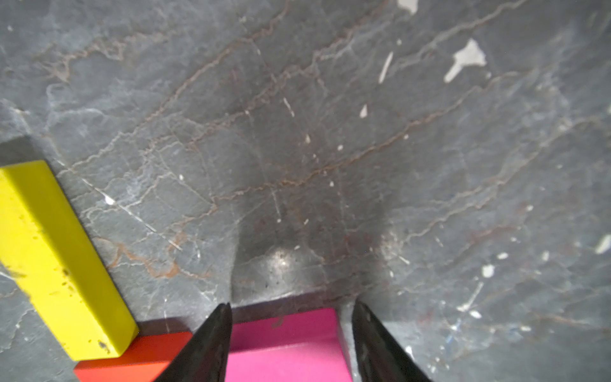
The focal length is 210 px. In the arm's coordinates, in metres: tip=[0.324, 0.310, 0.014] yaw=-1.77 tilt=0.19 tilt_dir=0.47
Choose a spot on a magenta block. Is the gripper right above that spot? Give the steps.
Magenta block: at (284, 343)
Where the gripper would land: (297, 313)
Error right in the picture ≈ -0.003 m
Error up in the picture ≈ -0.005 m
Picture right, in the arm's axes = (cos(yaw), sin(yaw)) = (cos(-1.77), sin(-1.77)) = (-0.198, -0.980)
Picture up, in the arm's axes = (-sin(yaw), cos(yaw)) = (0.980, -0.198)
Move = error right × picture right + error up × picture up = -0.003 × (-0.198, -0.980) + (-0.005) × (0.980, -0.198) = (-0.004, 0.004) m
Goal = tip + move = (0.324, 0.310) + (-0.004, 0.004) = (0.320, 0.314) m
Length of the move = √((-0.004)² + 0.004²) = 0.006 m
Lined up (within 0.02 m)? 0.006 < 0.02, so yes
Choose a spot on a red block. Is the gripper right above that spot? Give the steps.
Red block: at (132, 359)
Where the gripper would land: (297, 313)
Error right in the picture ≈ -0.078 m
Error up in the picture ≈ -0.027 m
Picture right, in the arm's axes = (cos(yaw), sin(yaw)) = (cos(-1.77), sin(-1.77)) = (-0.198, -0.980)
Picture up, in the arm's axes = (-sin(yaw), cos(yaw)) = (0.980, -0.198)
Move = error right × picture right + error up × picture up = -0.078 × (-0.198, -0.980) + (-0.027) × (0.980, -0.198) = (-0.011, 0.082) m
Goal = tip + move = (0.324, 0.310) + (-0.011, 0.082) = (0.313, 0.392) m
Length of the move = √((-0.011)² + 0.082²) = 0.083 m
Lined up (within 0.02 m)? 0.083 ≥ 0.02, so no
